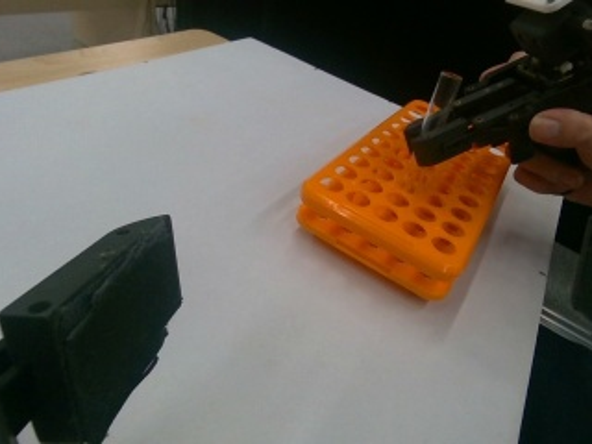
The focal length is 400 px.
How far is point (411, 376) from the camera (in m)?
0.241
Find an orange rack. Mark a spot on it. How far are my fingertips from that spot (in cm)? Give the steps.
Where the fingertips would meet: at (369, 244), depth ≈ 11.2 cm
Orange rack: at (400, 211), depth ≈ 28.4 cm
Forward = object depth − fingertip depth = 28.4 − 11.2 = 17.2 cm
Right of the fingertips ≈ 3.9 cm
Down from the fingertips ≈ -1.3 cm
Distance = √(forward² + right² + down²) = √(17.2² + 3.9² + (-1.3)²) = 17.7 cm
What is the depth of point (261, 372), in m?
0.222
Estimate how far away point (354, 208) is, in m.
0.275
